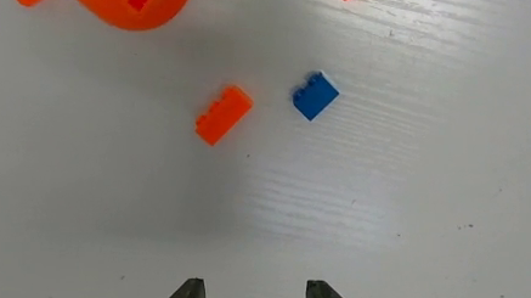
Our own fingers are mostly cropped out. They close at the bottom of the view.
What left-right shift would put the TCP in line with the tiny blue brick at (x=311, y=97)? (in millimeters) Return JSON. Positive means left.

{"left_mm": -23}

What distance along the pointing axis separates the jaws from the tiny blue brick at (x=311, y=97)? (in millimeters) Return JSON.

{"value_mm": 75}

